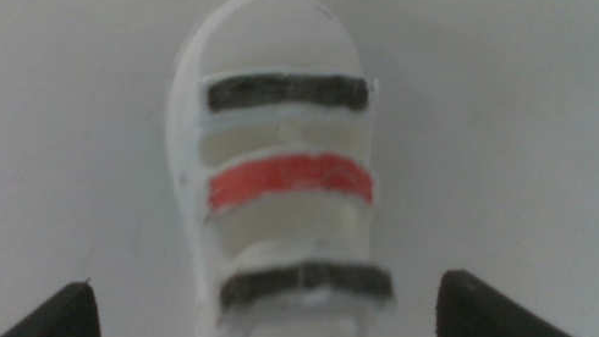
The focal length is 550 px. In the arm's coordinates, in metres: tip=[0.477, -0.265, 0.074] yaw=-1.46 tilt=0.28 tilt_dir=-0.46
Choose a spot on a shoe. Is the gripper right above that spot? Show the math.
Shoe: at (282, 187)
Spot straight below the gripper: (264, 288)
Gap right in the picture ~ 0.007 m
Gap up in the picture ~ 0.023 m
Picture right, in the arm's axes = (cos(yaw), sin(yaw)) = (cos(-1.46), sin(-1.46)) = (0.111, -0.994)
Picture up, in the arm's axes = (-sin(yaw), cos(yaw)) = (0.994, 0.111)
Move = gap right * picture right + gap up * picture up = 0.007 * (0.111, -0.994) + 0.023 * (0.994, 0.111) = (0.024, -0.004) m
New position = tip + move = (0.477, -0.265) + (0.024, -0.004) = (0.501, -0.269) m
Distance to move = sqrt(0.024**2 + (-0.004)**2) = 0.024 m
Lined up (within 0.02 m)? 0.024 >= 0.02, so no
